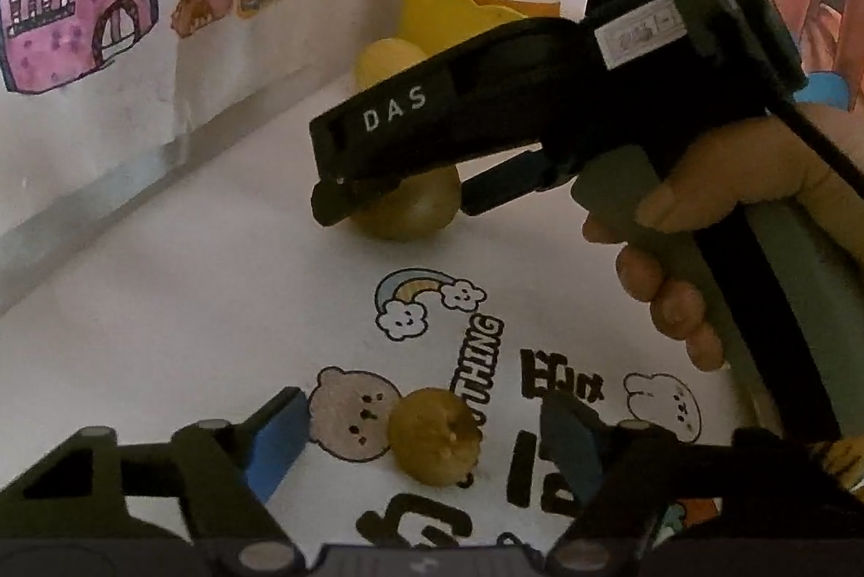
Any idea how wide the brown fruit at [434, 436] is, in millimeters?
25mm.

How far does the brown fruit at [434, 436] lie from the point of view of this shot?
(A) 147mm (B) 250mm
(A)

